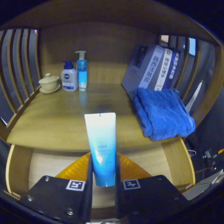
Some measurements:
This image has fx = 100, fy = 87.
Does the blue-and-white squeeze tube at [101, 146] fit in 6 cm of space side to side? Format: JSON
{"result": true}

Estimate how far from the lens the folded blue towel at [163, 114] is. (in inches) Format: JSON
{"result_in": 8.7}

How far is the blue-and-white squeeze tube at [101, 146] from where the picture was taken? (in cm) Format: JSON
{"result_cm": 10.8}

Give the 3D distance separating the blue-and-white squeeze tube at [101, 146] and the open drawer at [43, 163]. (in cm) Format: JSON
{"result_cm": 28.2}

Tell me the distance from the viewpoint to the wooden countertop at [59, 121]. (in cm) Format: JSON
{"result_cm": 25.1}

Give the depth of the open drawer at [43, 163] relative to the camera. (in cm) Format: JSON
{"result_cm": 25.5}

